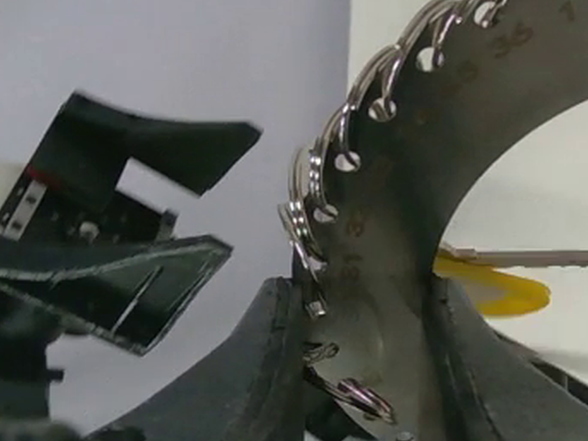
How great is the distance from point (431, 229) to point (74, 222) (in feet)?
1.088

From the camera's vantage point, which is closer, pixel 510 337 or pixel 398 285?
pixel 398 285

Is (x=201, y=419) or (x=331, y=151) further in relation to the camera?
(x=331, y=151)

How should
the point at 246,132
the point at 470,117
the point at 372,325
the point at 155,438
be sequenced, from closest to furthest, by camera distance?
the point at 155,438, the point at 470,117, the point at 372,325, the point at 246,132

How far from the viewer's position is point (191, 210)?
2.986 ft

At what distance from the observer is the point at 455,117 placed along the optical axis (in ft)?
0.436

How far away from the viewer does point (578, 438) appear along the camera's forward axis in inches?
2.64

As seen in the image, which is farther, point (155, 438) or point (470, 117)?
point (470, 117)

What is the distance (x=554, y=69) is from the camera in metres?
0.127

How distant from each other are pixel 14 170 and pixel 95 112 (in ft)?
0.197

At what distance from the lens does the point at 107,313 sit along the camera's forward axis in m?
0.402

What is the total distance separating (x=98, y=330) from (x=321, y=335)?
27.4 centimetres

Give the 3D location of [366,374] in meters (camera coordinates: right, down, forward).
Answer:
(0.016, 0.034, 0.163)

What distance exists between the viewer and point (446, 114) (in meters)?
0.133

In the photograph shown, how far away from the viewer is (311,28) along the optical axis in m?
0.893

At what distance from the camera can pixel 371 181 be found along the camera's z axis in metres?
0.140

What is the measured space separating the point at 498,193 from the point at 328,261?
47.0 cm

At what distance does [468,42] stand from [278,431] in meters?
0.074

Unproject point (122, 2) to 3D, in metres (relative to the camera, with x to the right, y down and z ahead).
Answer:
(-0.184, -0.238, 0.823)

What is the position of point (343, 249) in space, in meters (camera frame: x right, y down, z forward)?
(0.010, 0.006, 0.147)

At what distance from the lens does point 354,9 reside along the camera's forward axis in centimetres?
84.7

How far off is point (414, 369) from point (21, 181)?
0.325 meters

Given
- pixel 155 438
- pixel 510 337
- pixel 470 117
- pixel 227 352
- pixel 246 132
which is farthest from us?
pixel 510 337
